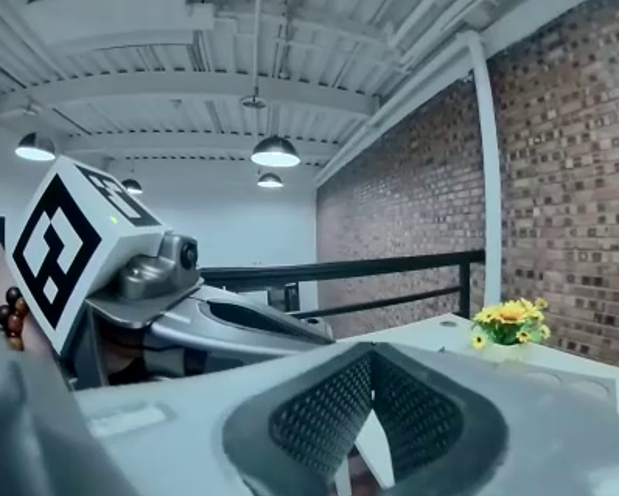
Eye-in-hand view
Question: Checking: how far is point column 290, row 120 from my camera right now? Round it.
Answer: It's about 359 cm away.

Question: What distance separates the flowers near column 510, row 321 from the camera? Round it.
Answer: It's about 41 cm away.

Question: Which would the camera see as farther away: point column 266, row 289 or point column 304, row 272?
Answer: Point column 266, row 289 is farther.

